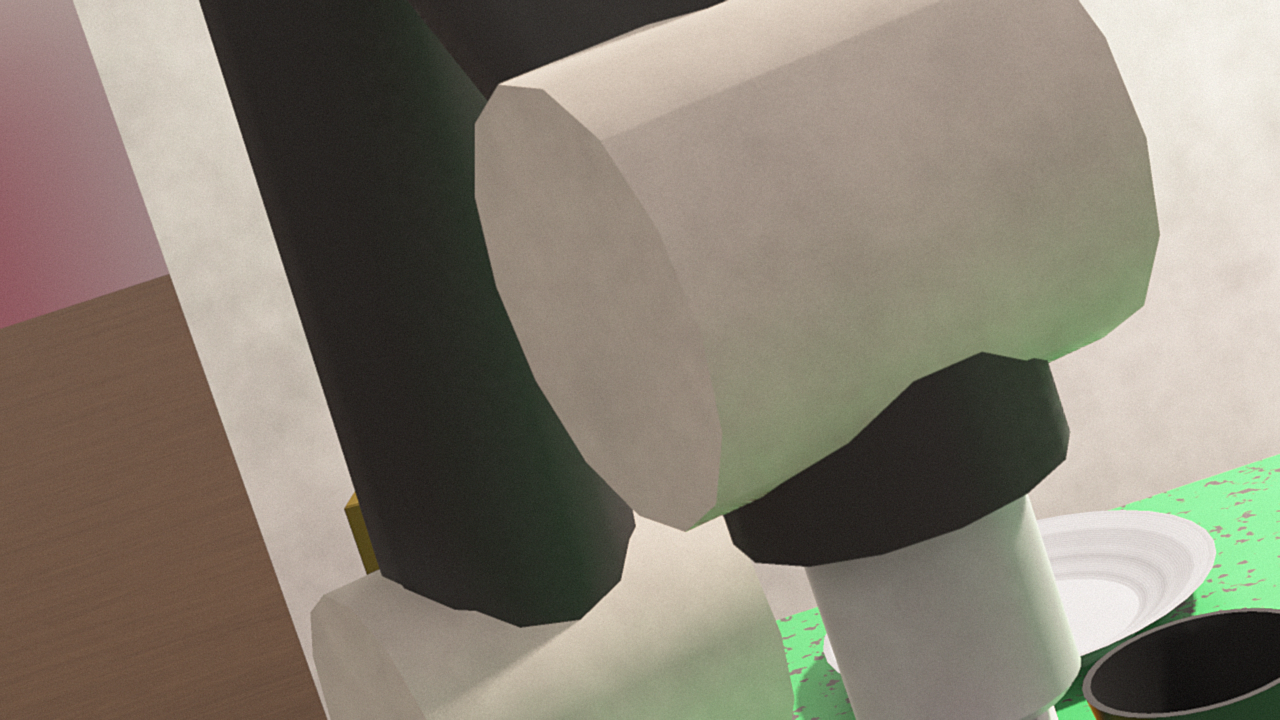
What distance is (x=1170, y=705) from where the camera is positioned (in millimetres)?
1322

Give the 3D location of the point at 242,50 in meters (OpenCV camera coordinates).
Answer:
(-0.117, -0.091, 1.014)

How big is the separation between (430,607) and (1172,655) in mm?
371

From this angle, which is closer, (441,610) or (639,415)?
(639,415)

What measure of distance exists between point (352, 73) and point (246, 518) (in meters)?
3.452

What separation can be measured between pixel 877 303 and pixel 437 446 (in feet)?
1.052

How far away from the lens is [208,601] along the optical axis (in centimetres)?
413.5

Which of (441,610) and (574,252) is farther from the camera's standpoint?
(441,610)

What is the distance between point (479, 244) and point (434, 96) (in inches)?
1.87

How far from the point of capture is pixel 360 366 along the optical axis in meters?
1.044

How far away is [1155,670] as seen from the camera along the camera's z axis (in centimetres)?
132.1

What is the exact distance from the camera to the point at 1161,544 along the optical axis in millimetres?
1578

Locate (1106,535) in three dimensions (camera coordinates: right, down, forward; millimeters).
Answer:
(217, 82, 1609)

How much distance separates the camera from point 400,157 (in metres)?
1.015

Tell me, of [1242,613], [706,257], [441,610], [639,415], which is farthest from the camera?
[1242,613]

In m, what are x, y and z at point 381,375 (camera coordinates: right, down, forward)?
(-0.078, 0.005, 1.040)

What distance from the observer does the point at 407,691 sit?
105.2cm

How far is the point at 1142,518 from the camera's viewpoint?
160.2cm

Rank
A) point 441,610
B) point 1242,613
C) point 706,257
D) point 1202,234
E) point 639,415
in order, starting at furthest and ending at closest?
point 1202,234 > point 1242,613 > point 441,610 > point 639,415 > point 706,257

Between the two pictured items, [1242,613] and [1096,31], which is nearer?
[1096,31]

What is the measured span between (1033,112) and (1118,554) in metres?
0.857

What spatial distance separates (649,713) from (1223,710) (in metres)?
0.264

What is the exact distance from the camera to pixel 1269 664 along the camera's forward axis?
131.1cm
